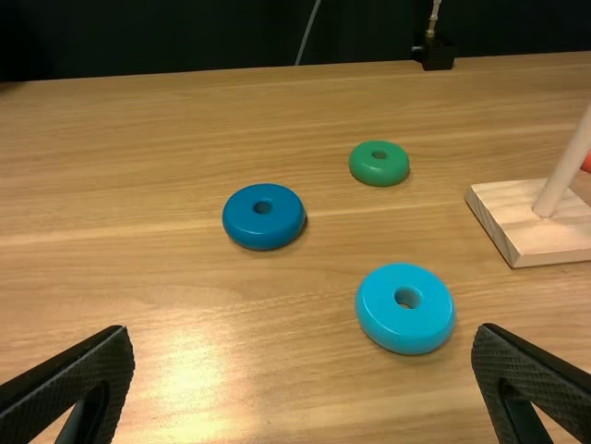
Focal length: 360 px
Of point (412, 118) and point (398, 189), nearest the camera position is point (398, 189).
Along the optical axis, point (123, 193) is offset behind point (509, 317) by 10.3cm.
Point (398, 189) and point (123, 193) are 26.0cm apart.
Seen from the camera, point (305, 121) lies at a depth of 43.8cm.
Depth-wise, point (21, 145) exceeds point (460, 182) by 6.1cm.
The distance of point (21, 145) from point (412, 118) is about 45.7cm.
As the crow flies, point (460, 182) to point (509, 317) is 14.8cm.
